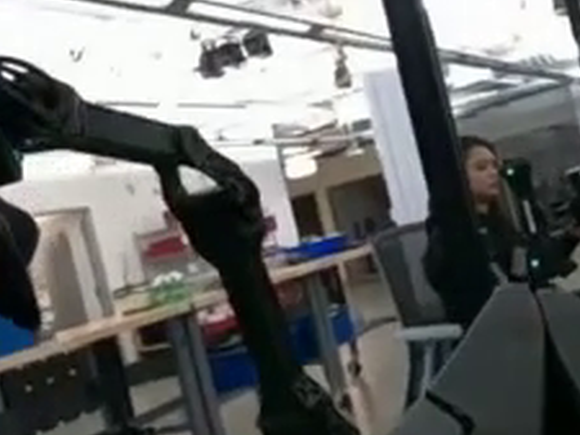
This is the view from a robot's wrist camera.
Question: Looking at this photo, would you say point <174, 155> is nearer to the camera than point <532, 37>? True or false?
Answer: True

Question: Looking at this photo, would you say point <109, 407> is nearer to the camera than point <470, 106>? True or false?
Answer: True

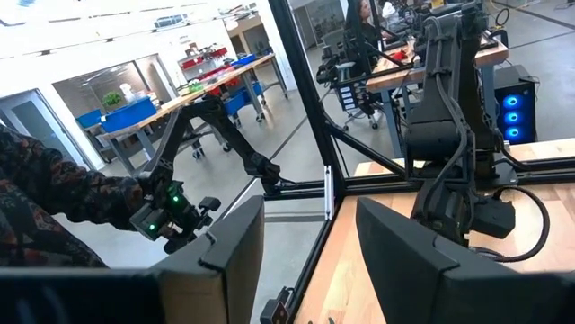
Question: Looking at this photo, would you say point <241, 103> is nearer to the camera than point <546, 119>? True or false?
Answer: False

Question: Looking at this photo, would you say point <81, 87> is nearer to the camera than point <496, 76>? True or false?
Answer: False

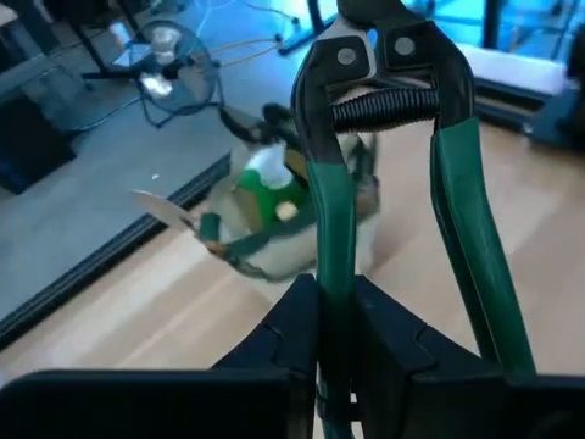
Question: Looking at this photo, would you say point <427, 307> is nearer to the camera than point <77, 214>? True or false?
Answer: True

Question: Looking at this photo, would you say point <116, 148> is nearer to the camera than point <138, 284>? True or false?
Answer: False

